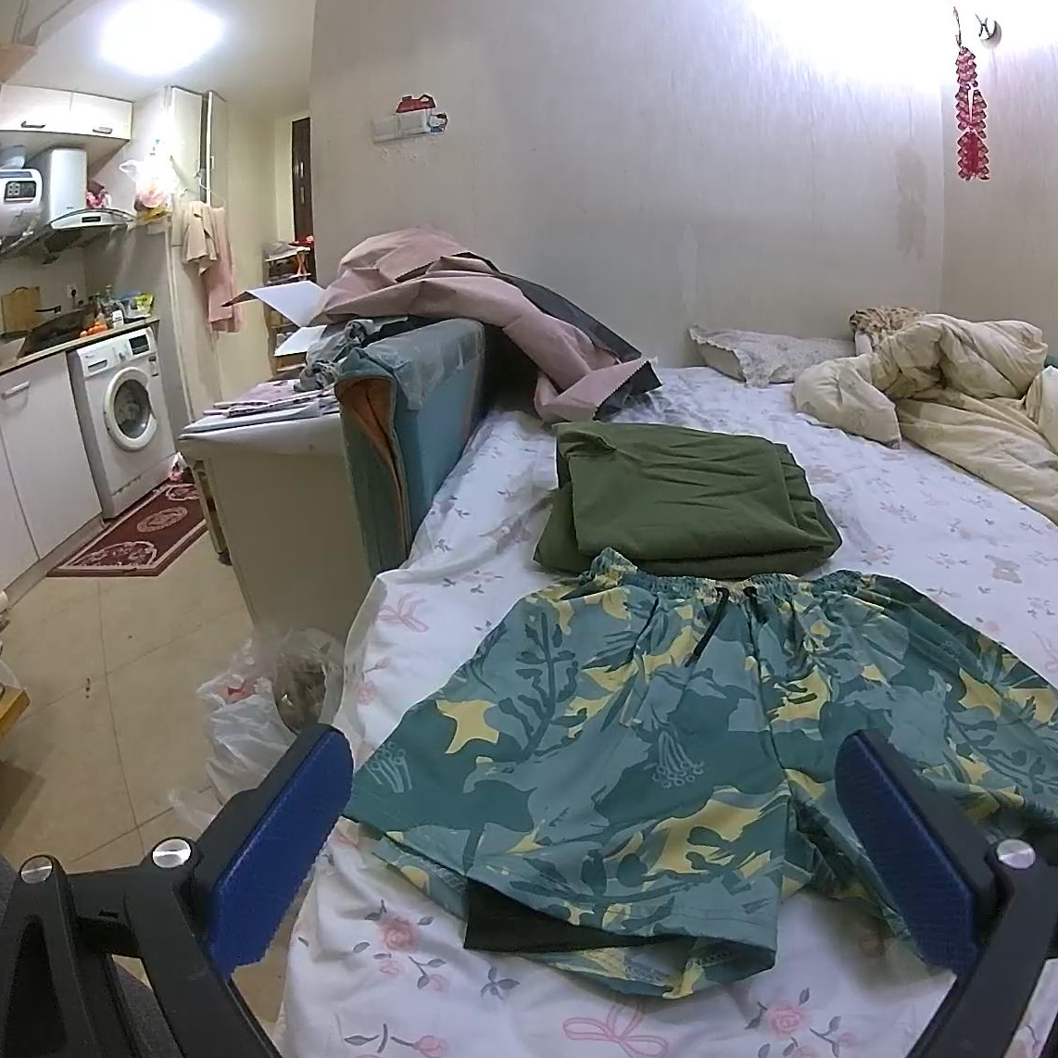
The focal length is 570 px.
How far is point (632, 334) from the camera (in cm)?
163.9
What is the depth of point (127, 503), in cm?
202.6
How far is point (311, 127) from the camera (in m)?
1.230
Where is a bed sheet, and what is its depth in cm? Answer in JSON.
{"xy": [421, 1041], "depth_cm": 17.9}
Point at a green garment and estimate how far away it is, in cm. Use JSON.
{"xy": [688, 502], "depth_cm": 58.1}
